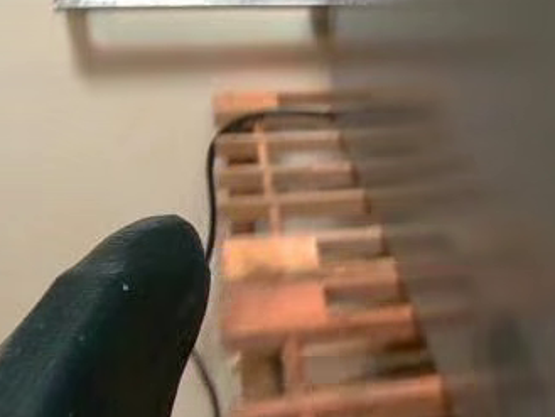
How far is the spot at (140,335) from where the picture was taken? No need to be exact. Answer in a sentence.
=> The distance from the camera to the spot at (140,335) is 79 mm.
Can you tell how far the thin metal bar handle seen at (191,0) is from the camera? No need to be exact. Answer in a sentence.
=> The camera is separated from the thin metal bar handle seen at (191,0) by 509 mm.
please estimate depth for the spot at (388,213)
No need to be exact. Answer in a sentence.
=> Looking through the camera, the spot at (388,213) is about 371 mm away.
Given the spot at (409,411) and the spot at (75,289), return the one closer to the camera. Answer in a sentence.
=> Of the spot at (75,289) and the spot at (409,411), the one nearer the lens is the spot at (75,289).
Distance of the spot at (156,255) from the lens? No need to be exact. Tell me briefly.
=> The scene depth at the spot at (156,255) is 88 mm.
Judging from the image, how far is the thin metal bar handle seen at (191,0) from the spot at (108,270)? No need to be exact. Answer in a sentence.
=> The vector from the thin metal bar handle seen at (191,0) to the spot at (108,270) has a length of 459 mm.
